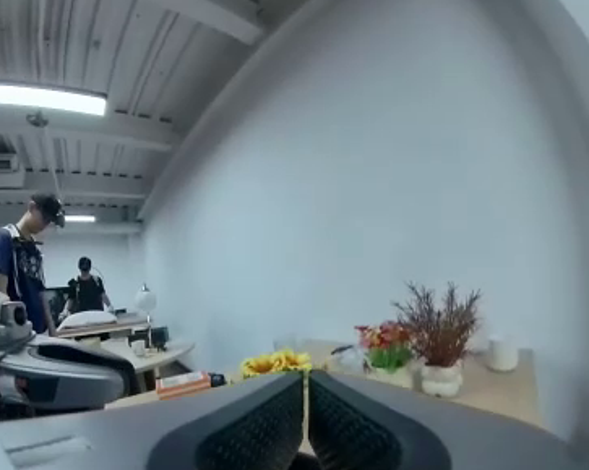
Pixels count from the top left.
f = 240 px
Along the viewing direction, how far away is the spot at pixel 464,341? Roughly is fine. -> 18 inches
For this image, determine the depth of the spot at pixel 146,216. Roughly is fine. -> 130 inches
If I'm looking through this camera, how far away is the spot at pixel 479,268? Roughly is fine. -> 27 inches
